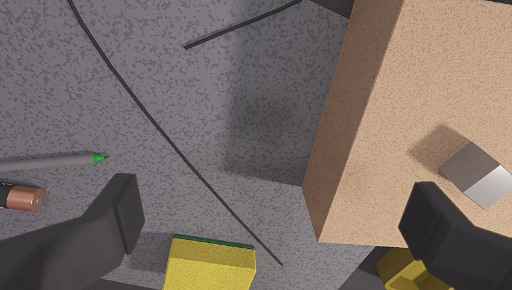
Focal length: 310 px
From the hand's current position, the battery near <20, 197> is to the left.
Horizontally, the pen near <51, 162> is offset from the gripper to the left.
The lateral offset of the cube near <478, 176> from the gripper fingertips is 6.1 inches right.
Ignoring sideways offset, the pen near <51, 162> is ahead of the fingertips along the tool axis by 7.0 inches.
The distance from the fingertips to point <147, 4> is 8.7 inches.
